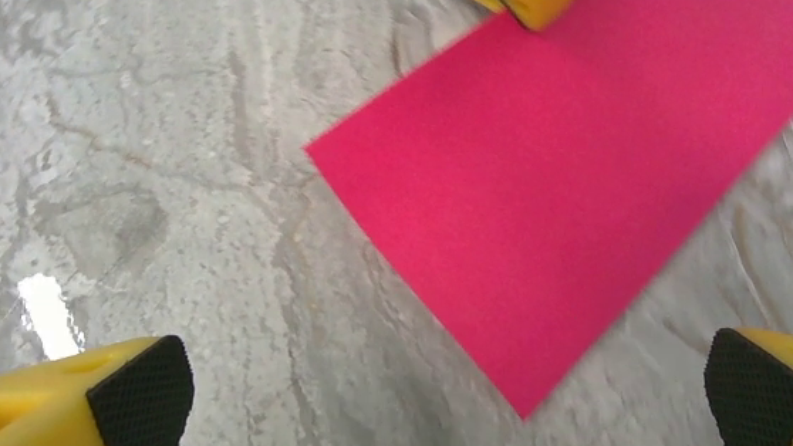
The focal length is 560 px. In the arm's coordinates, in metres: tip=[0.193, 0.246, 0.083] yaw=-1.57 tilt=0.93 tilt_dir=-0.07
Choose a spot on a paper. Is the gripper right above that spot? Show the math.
Paper: at (527, 178)
Going straight down, the gripper lands at: (425, 393)
Offset right in the image ≈ 0.031 m
Offset up in the image ≈ 0.061 m
Image right, in the arm's axes = (cos(yaw), sin(yaw)) = (cos(-1.57), sin(-1.57)) = (0.001, -1.000)
Image up, in the arm's axes = (-sin(yaw), cos(yaw)) = (1.000, 0.001)
Move = offset right · image right + offset up · image up = 0.031 · (0.001, -1.000) + 0.061 · (1.000, 0.001) = (0.061, -0.031) m
Target = tip + move = (0.193, 0.246) + (0.061, -0.031) = (0.254, 0.215) m
Distance to move = √(0.061² + (-0.031)²) = 0.068 m
Lined up (within 0.02 m)? 0.068 ≥ 0.02, so no
